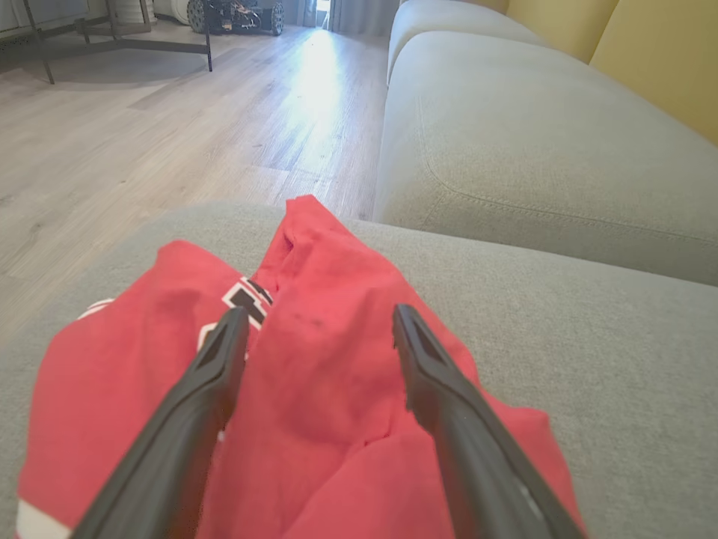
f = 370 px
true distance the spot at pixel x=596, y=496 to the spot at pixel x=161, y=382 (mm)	168
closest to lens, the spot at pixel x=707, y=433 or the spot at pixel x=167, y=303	spot at pixel x=167, y=303
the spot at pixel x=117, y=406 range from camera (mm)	109
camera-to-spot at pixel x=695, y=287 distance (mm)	288
